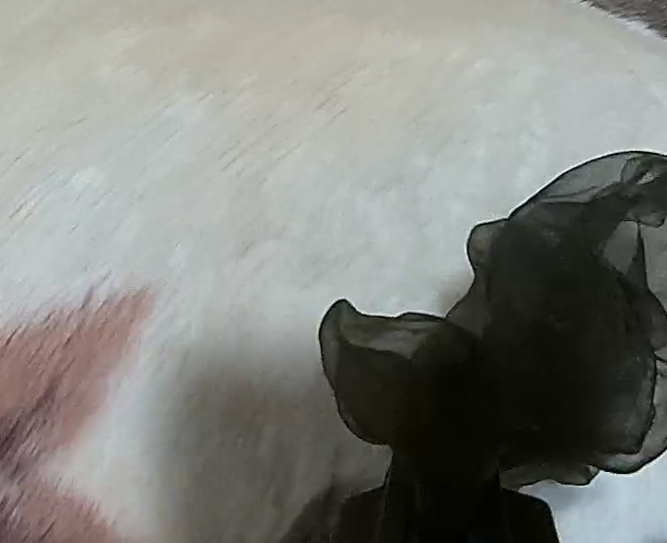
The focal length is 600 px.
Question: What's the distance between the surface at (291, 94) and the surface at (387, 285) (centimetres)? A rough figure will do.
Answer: approx 7 cm

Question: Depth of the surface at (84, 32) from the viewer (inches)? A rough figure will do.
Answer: It's about 8 in away.

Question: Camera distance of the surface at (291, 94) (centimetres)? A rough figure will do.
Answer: 18 cm.

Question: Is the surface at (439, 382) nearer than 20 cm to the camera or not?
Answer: yes

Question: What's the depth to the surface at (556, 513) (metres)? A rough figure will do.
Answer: Close to 0.15 m.

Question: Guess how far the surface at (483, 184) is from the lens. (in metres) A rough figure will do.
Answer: 0.17 m, roughly.

